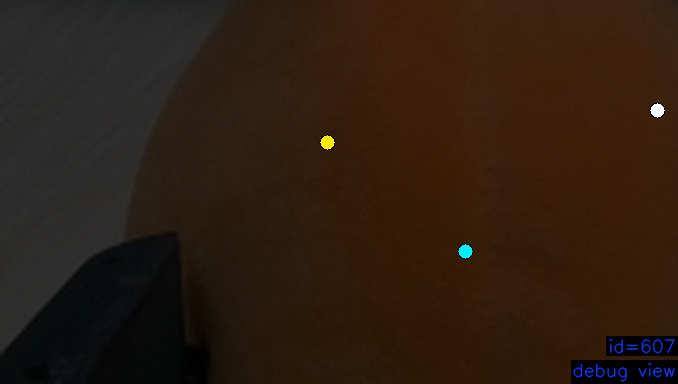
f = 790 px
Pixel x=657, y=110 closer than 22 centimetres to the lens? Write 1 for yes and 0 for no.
1
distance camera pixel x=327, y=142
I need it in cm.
Maybe 8.5 centimetres.
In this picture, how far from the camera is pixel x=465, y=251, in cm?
That's 7.8 centimetres.
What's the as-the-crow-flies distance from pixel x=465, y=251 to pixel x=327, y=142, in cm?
That's roughly 1.9 centimetres.
